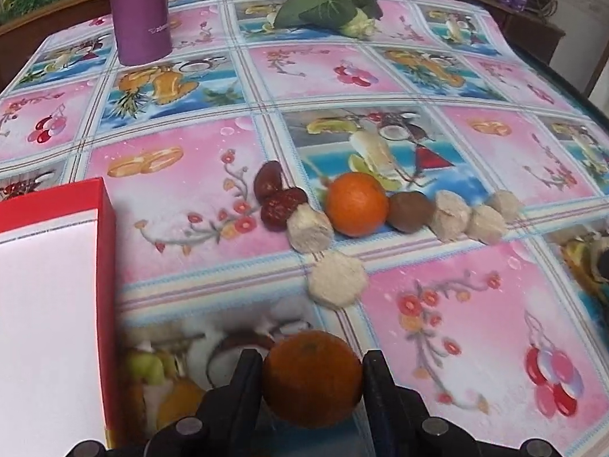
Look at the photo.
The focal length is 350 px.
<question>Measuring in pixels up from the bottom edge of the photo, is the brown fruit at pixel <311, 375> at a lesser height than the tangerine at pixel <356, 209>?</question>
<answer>yes</answer>
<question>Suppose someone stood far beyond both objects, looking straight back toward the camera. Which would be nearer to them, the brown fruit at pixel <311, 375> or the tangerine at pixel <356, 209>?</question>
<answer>the tangerine</answer>
